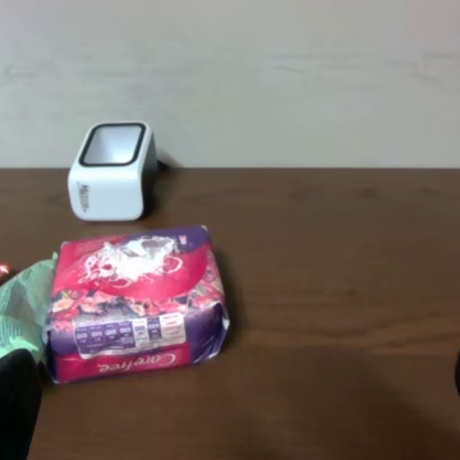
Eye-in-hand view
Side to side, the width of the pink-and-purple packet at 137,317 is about 4.8 in.
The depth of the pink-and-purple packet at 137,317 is 11.0 in.
